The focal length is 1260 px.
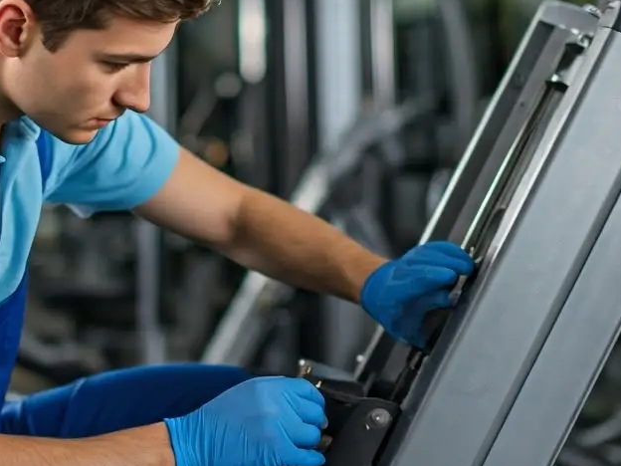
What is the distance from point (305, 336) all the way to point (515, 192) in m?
1.71

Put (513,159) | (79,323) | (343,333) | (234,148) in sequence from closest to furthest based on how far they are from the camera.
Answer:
(513,159), (343,333), (79,323), (234,148)

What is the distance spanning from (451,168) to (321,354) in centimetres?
120

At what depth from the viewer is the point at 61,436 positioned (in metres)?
1.51

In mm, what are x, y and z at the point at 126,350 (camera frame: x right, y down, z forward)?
(-760, 488, 5208)

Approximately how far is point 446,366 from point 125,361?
3.93m

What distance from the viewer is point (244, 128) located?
16.7ft

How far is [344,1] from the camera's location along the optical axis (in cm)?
360

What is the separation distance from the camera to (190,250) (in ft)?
18.0

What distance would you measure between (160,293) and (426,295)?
96.9 inches

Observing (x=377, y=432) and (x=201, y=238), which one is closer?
(x=377, y=432)

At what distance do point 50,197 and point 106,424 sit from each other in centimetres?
32

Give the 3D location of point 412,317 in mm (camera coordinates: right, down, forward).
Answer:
(116, 96, 1449)

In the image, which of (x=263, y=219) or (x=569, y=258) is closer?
(x=569, y=258)

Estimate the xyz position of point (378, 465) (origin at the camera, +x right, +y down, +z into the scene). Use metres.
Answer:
(0.07, 0.23, 1.26)

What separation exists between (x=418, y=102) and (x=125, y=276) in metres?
1.42

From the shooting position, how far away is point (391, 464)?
1233 millimetres

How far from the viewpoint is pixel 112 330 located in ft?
14.9

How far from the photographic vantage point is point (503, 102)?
1619 mm

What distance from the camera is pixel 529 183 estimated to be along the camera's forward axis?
4.11ft

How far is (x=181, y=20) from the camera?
51.6 inches

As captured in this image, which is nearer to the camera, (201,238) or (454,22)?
(201,238)

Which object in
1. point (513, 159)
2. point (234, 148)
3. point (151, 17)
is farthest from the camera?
point (234, 148)
